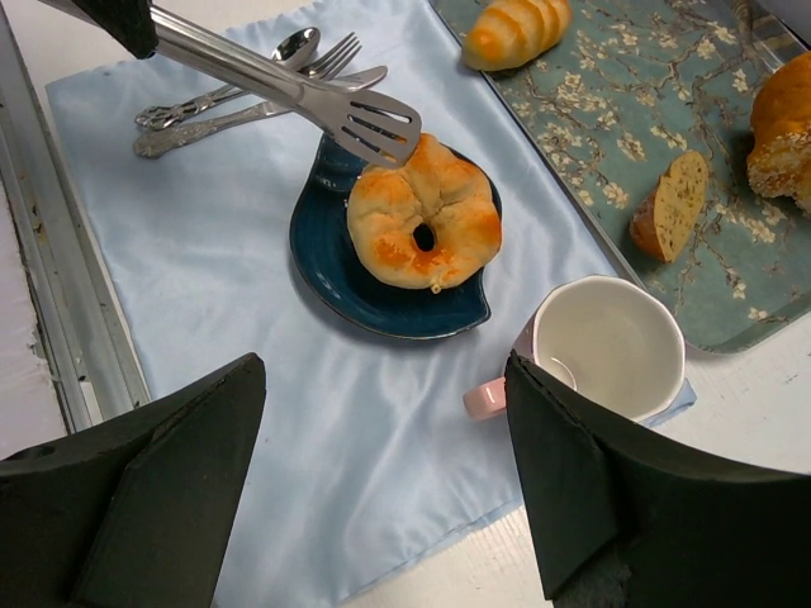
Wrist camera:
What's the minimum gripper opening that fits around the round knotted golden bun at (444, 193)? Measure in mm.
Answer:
The round knotted golden bun at (444, 193): about 106 millimeters.
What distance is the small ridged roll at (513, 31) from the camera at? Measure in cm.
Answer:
41.9 centimeters from the camera.
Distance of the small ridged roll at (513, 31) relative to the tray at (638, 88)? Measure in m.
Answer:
I'd say 0.136 meters.
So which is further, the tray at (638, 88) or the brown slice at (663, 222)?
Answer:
The tray is further away.
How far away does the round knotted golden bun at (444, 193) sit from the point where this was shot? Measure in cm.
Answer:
It's roughly 33.9 centimeters from the lens.
